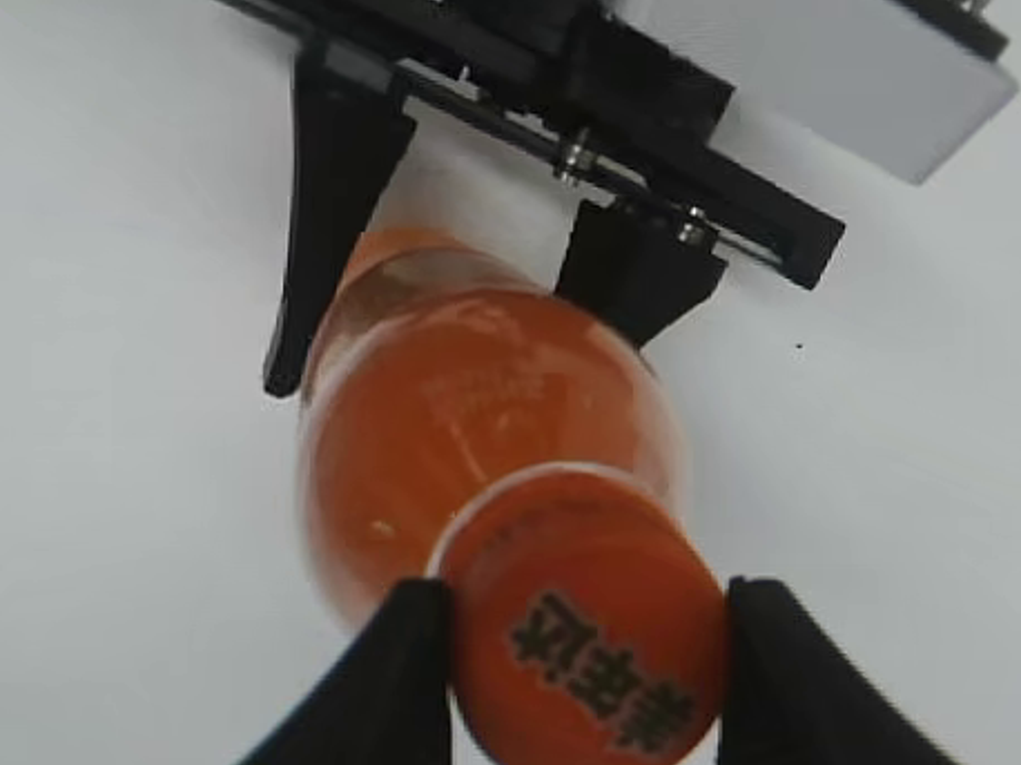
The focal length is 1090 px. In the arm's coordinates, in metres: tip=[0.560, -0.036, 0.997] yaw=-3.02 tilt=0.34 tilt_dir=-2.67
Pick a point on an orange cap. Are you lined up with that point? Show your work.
Orange cap: pixel (594, 665)
Going straight down, the gripper lands at: (592, 671)
Offset right in the image ≈ -0.004 m
Offset up in the image ≈ 0.008 m
Image right, in the arm's axes = (cos(yaw), sin(yaw)) = (cos(-3.02), sin(-3.02)) = (-0.993, -0.121)
Image up, in the arm's axes = (-sin(yaw), cos(yaw)) = (0.121, -0.993)
Move = offset right · image right + offset up · image up = -0.004 · (-0.993, -0.121) + 0.008 · (0.121, -0.993) = (0.005, -0.007) m
Goal = tip + move = (0.560, -0.036) + (0.005, -0.007) = (0.565, -0.043) m
Distance to move = √(0.005² + (-0.007)²) = 0.009 m
Lined up (within 0.02 m)? 0.009 < 0.02, so yes
